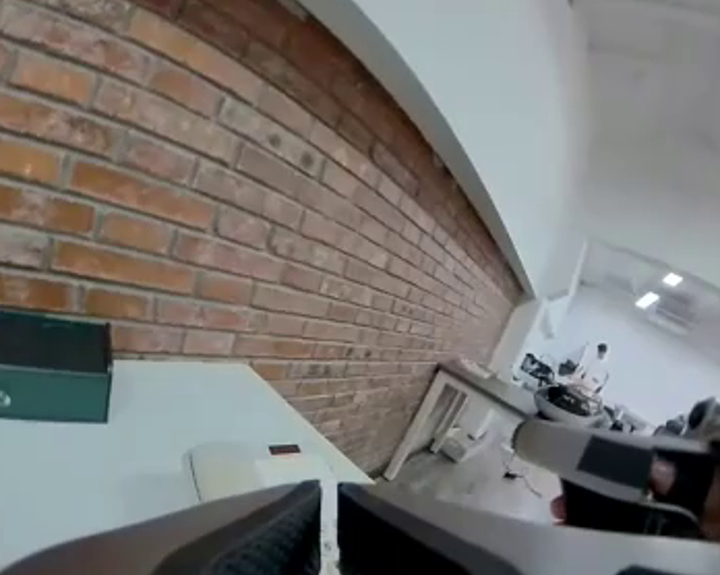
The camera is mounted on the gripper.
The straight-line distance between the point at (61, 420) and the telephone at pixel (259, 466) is 25.7 centimeters.
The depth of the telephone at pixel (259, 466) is 25.2 centimeters.
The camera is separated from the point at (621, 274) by 532.9 centimeters.
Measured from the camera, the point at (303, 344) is 78.1 centimeters away.
